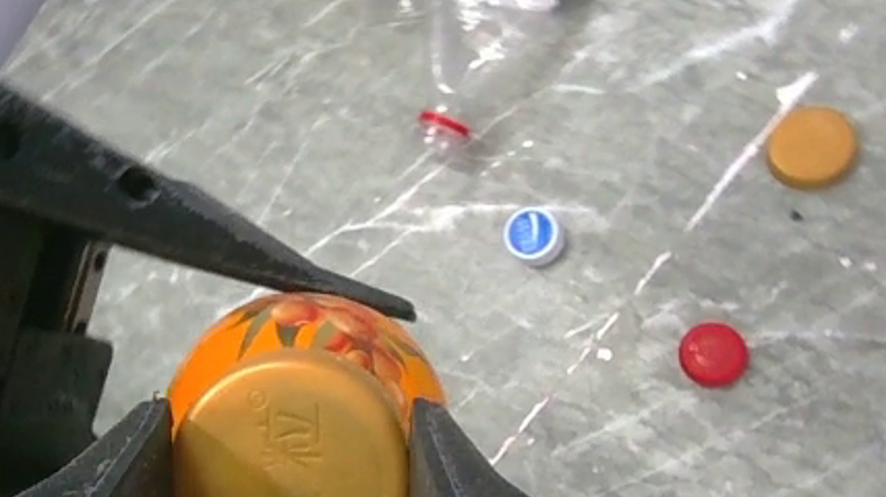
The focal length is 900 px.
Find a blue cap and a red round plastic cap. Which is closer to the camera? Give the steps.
Blue cap: pixel (530, 228), depth: about 48.8 cm
Red round plastic cap: pixel (713, 346), depth: about 44.2 cm
Compare the depths: 44.2 < 48.8
Closer: red round plastic cap
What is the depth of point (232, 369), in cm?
13.7
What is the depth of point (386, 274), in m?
0.54
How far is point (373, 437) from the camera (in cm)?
13.3
